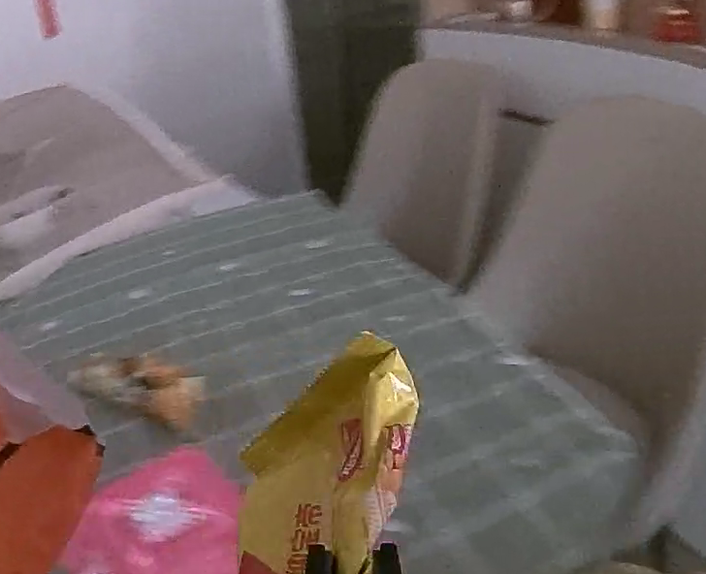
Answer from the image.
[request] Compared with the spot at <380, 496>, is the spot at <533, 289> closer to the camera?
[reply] No
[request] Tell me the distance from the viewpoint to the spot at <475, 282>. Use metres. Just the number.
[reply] 1.037
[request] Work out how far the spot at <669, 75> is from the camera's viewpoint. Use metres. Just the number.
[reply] 0.877
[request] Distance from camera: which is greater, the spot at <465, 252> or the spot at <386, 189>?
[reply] spot at <386, 189>
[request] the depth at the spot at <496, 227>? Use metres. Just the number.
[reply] 1.106
